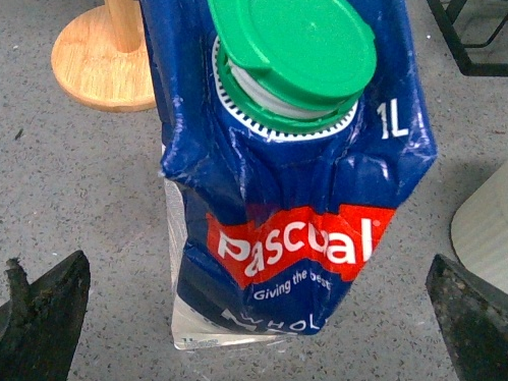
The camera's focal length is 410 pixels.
From the hand's current position, the wooden mug tree is to the left.
The camera sees the small white cup at (498, 225) at a depth of twenty-two centimetres.
For the fingers to line up with the small white cup at (498, 225), the hand should shift fifteen centimetres right.
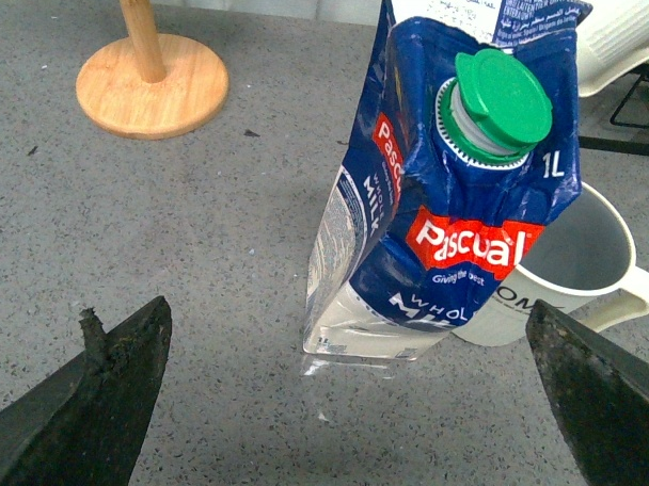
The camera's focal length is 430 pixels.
From the hand's current position, the wooden mug tree is to the left.
The camera sees the wooden mug tree at a depth of thirty-seven centimetres.
For the fingers to line up with the cup at (583, 257), the hand should shift fifteen centimetres right.
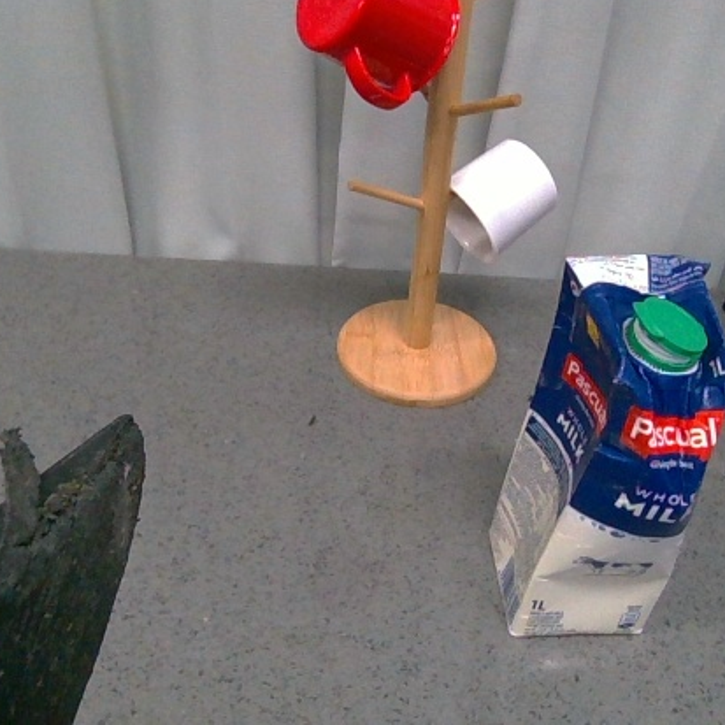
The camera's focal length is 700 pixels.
From the hand's current position, the milk carton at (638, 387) is to the right.
The camera sees the red mug at a depth of thirty-eight centimetres.
For the fingers to line up with the small white cup at (504, 190), the hand should shift nine centimetres right.
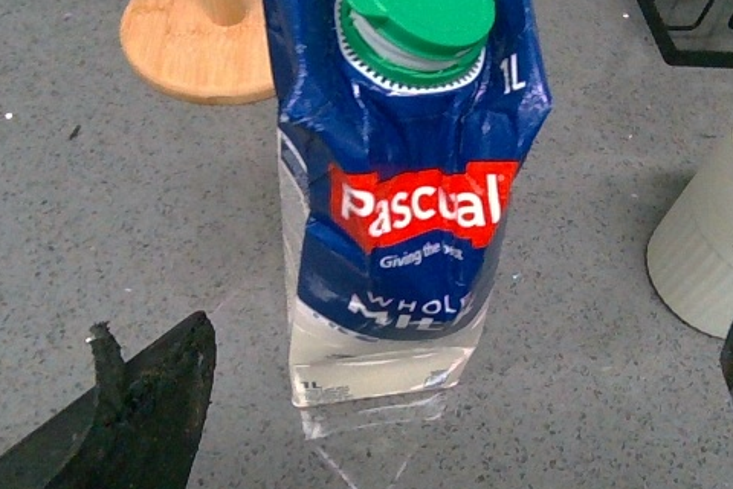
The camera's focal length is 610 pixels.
From the hand's current position, the wooden mug tree is to the left.
The camera sees the wooden mug tree at a depth of thirty-seven centimetres.
